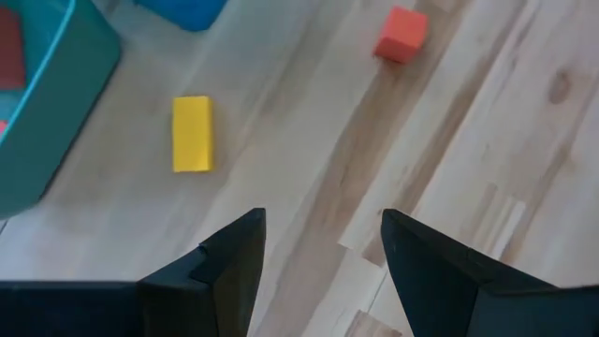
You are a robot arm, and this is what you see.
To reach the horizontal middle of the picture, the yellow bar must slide right.
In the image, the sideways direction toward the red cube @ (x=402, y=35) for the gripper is right.
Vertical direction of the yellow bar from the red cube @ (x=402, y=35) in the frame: down
